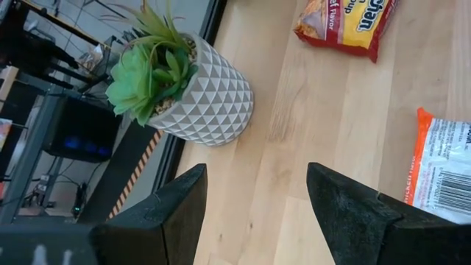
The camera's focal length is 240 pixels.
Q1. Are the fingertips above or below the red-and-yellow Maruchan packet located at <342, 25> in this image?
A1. Below.

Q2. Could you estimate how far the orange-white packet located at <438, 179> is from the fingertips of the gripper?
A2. 17.3 centimeters.

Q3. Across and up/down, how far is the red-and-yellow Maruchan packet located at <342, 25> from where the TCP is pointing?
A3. Right 11.0 centimeters and up 8.1 centimeters.

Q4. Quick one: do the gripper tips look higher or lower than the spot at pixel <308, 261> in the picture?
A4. Higher.

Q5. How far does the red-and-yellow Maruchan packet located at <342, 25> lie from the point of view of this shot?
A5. 27.2 centimeters.

